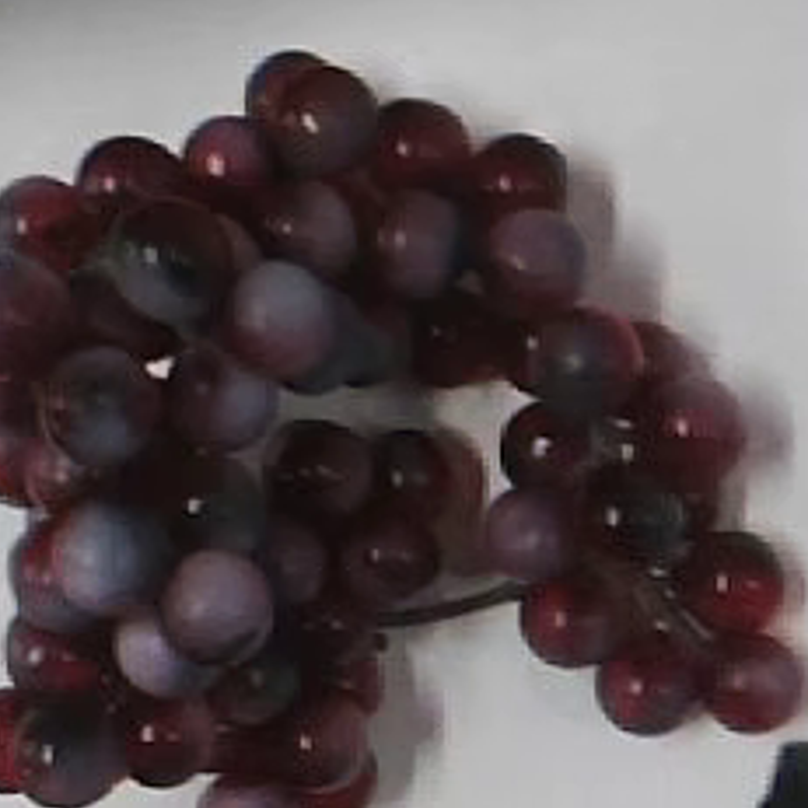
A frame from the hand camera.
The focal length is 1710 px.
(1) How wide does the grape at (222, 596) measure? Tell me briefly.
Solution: Maybe 1.7 cm.
